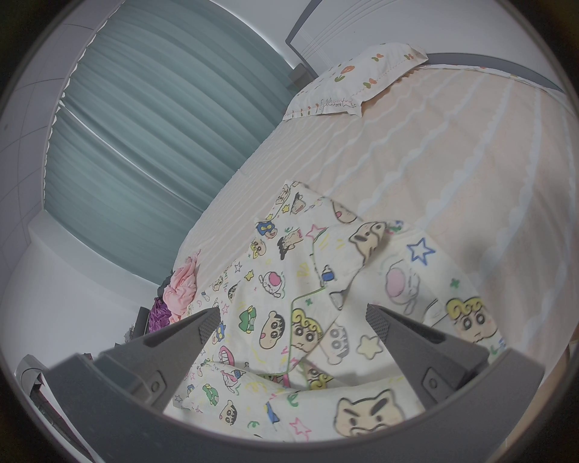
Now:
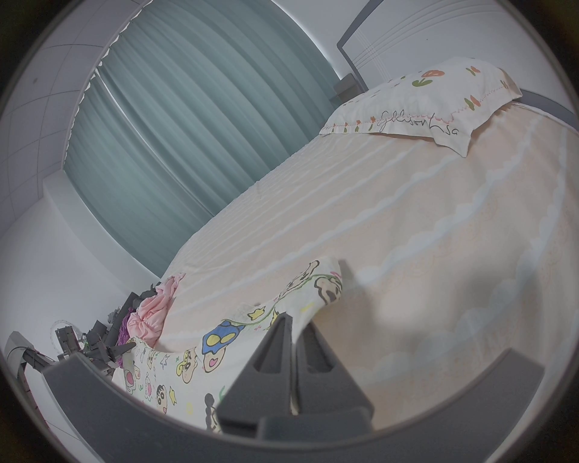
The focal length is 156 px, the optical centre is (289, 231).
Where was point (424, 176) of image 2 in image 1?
[339, 132]
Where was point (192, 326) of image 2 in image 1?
[228, 255]
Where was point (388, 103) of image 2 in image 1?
[323, 94]
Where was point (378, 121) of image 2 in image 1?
[320, 106]
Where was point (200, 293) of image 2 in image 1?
[225, 240]
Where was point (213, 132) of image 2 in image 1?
[189, 135]
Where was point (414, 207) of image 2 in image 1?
[332, 147]
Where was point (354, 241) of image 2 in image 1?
[309, 168]
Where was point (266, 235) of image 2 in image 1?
[263, 189]
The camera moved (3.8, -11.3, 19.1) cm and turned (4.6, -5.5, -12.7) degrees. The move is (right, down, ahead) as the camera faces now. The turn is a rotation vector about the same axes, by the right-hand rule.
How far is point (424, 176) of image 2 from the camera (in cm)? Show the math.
In image 1: (339, 132)
Lens distortion: too large to triangulate
Depth by eye: about 14.9 cm
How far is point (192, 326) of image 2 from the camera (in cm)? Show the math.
In image 1: (228, 255)
Lens distortion: too large to triangulate
Depth by eye: about 23.8 cm
